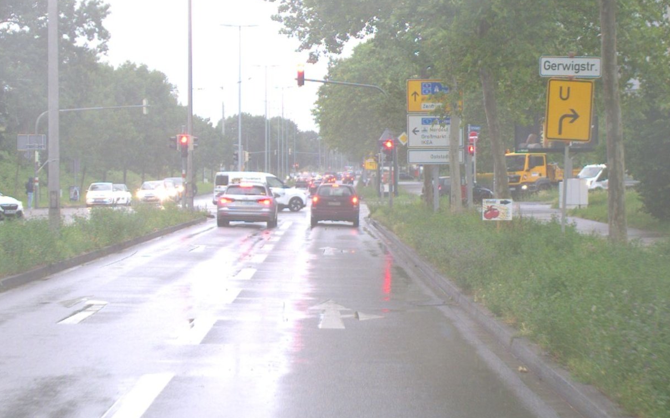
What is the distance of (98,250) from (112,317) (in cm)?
1347

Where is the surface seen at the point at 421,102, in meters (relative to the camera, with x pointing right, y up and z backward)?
(2.99, 3.66, -65.72)

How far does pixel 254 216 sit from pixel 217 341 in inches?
1691

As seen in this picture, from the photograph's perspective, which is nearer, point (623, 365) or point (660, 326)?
point (623, 365)

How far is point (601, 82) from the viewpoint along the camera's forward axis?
2288 cm

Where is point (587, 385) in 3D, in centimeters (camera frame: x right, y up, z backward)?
(179, -124, -1348)

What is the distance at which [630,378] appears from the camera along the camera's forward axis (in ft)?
41.2

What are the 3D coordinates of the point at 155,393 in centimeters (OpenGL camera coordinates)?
(-129, -132, -1363)

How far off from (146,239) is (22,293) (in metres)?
17.5

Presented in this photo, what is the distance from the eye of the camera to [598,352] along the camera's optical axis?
14.8 metres

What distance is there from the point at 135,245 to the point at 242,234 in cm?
2101

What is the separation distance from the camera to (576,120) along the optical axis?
75.1 ft

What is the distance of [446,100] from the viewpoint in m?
65.9

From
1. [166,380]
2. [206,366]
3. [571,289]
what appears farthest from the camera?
[571,289]

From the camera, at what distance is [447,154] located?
216 ft

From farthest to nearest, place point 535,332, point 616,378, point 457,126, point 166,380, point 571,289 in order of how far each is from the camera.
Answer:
point 457,126, point 571,289, point 535,332, point 166,380, point 616,378

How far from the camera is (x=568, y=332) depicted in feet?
49.4

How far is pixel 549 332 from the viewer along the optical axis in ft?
56.5

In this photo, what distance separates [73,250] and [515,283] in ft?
37.3

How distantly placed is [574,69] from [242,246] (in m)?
38.2

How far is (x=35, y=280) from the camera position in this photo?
26.9 m

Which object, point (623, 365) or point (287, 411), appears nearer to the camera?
point (623, 365)

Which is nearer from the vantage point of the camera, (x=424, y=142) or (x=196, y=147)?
(x=424, y=142)
